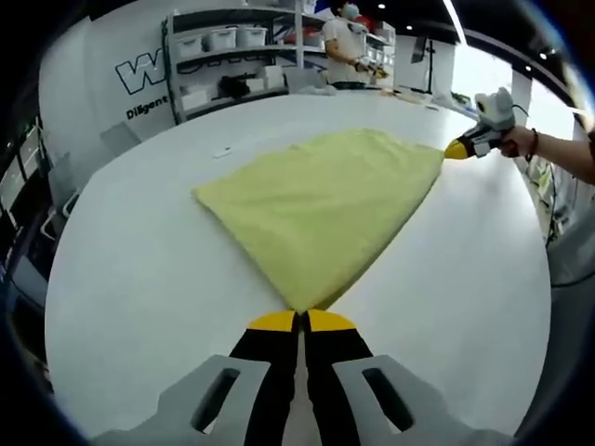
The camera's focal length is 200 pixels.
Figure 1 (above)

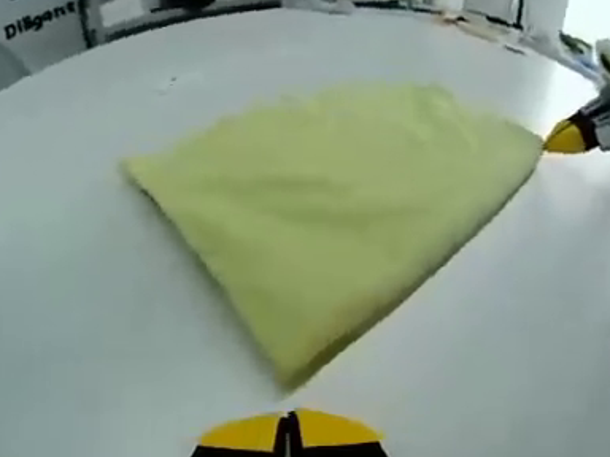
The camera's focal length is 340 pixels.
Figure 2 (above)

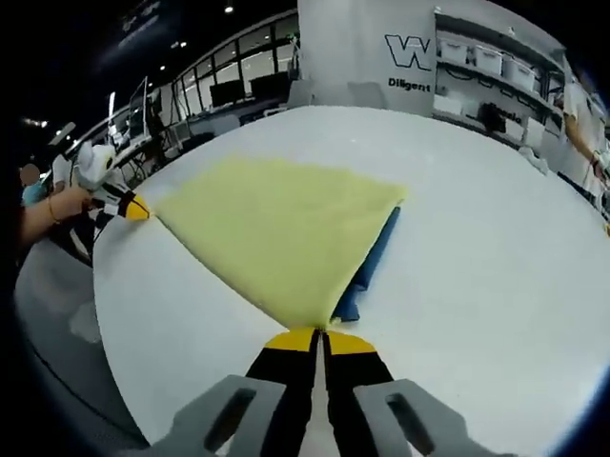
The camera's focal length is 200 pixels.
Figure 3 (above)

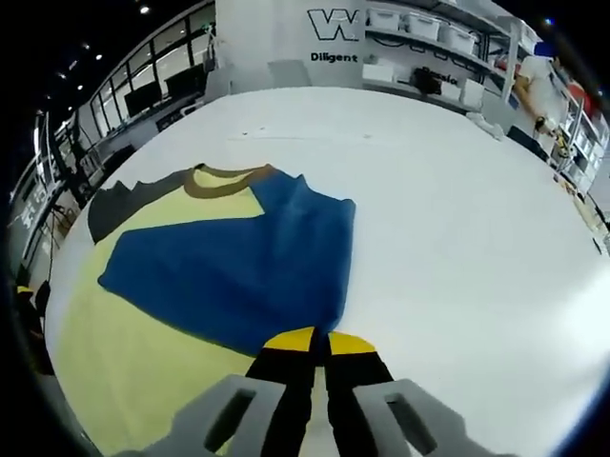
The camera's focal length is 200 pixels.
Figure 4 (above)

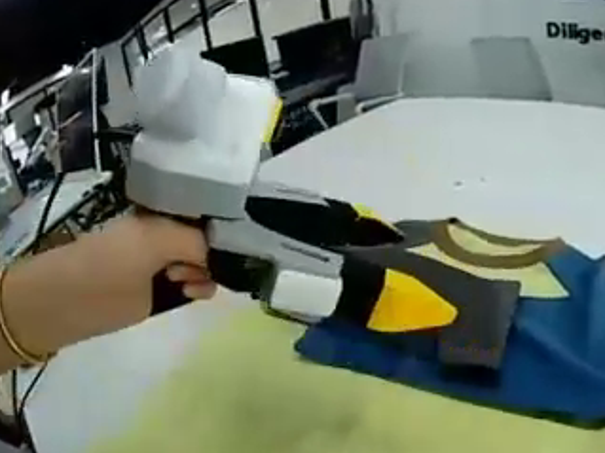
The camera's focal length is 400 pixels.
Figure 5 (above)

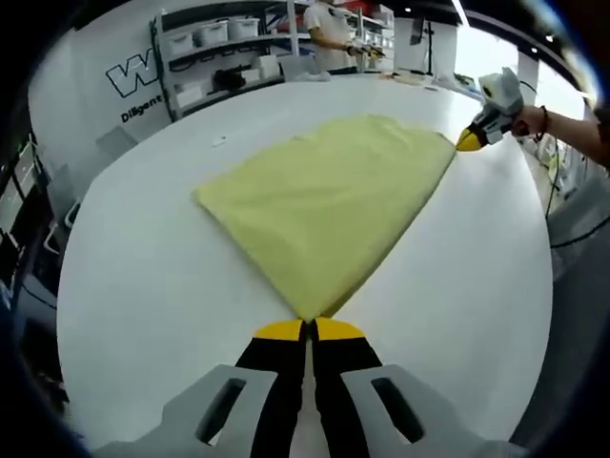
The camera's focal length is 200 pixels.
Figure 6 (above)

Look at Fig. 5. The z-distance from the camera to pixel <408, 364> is 10.3 inches.
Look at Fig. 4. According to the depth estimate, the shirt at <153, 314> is 4.7 inches from the camera.
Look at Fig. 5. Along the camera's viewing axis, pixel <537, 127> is 26.7 inches out.
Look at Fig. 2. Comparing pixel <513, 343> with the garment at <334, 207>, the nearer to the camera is pixel <513, 343>.
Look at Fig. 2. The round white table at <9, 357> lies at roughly 4.7 inches from the camera.
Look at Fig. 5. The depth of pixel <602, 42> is 69.6 inches.
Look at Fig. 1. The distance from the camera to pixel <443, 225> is 6.9 inches.
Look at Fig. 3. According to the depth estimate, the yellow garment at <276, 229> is 8.0 inches from the camera.
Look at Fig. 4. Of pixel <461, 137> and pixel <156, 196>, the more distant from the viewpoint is pixel <461, 137>.
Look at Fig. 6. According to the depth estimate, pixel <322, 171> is 8.9 inches from the camera.
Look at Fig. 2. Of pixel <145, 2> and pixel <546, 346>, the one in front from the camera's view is pixel <546, 346>.
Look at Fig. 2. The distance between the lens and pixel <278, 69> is 17.0 inches.
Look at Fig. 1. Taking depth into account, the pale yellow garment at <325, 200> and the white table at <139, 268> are 8.2 inches apart.
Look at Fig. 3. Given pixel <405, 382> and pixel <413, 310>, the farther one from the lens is pixel <413, 310>.
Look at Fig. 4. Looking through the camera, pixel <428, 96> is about 50.0 inches away.
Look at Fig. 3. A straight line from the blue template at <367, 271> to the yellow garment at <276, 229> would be 3.9 inches long.
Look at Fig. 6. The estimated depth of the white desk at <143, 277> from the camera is 6.0 inches.
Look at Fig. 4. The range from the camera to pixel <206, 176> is 9.3 inches.
